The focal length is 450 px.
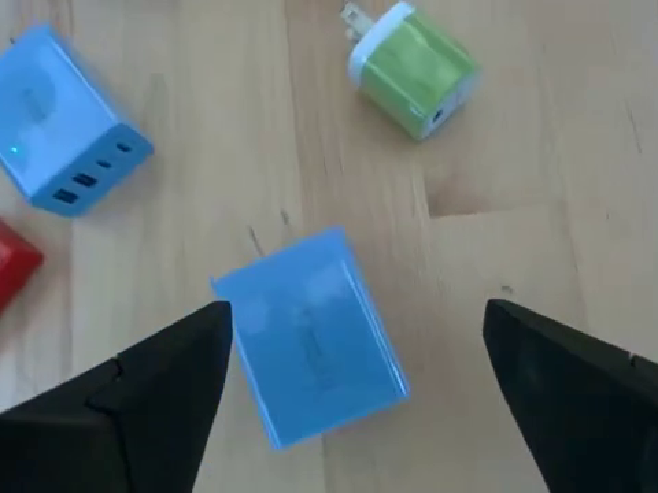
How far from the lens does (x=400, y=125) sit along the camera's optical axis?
6.36 inches

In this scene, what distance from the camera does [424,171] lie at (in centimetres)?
16.6

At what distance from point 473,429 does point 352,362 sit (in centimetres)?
5.3

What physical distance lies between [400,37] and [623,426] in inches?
4.87

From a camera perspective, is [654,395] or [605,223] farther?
[605,223]

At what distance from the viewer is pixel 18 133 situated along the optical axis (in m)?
0.157

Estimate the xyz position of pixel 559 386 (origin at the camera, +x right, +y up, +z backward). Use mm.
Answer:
(41, -25, -79)

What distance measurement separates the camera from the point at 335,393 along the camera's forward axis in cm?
13.0

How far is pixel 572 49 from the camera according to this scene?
168 millimetres

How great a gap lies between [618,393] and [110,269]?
168 mm

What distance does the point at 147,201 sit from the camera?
0.577ft

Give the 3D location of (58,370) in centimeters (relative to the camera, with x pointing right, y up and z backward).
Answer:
(-10.4, -4.8, -16.8)

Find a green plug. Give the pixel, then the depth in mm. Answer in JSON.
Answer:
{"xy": [413, 69], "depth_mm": 143}

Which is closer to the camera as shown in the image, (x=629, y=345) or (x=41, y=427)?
(x=41, y=427)

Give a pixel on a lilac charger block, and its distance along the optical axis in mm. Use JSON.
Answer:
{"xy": [311, 337], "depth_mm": 133}

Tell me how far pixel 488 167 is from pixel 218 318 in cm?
11.6

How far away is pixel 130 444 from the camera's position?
0.061 meters

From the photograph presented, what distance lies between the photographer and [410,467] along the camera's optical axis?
0.150 metres

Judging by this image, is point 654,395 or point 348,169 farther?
point 348,169
